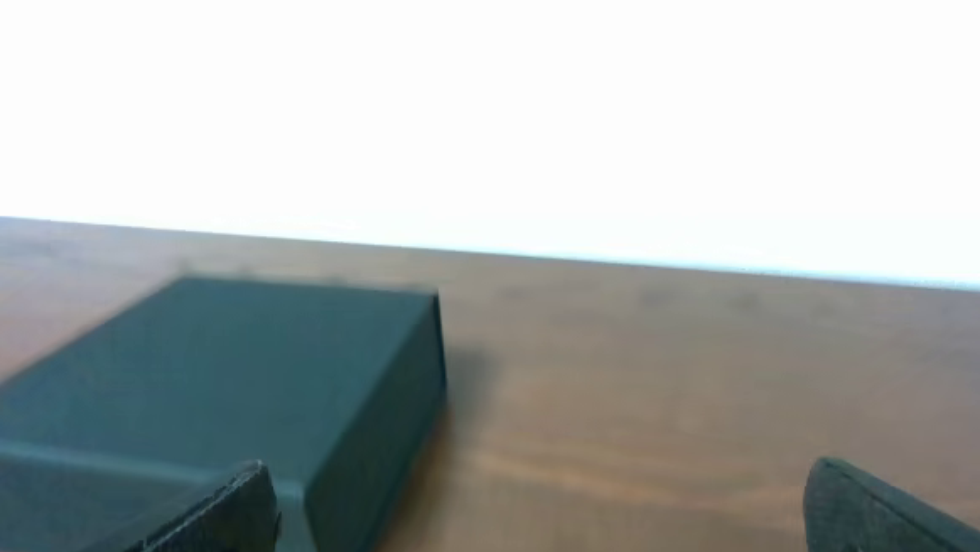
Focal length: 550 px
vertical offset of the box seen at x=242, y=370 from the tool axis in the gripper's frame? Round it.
Go 3 in down.
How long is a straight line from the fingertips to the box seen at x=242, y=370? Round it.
Estimated at 10 in.
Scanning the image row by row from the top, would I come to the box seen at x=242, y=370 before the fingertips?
Yes.
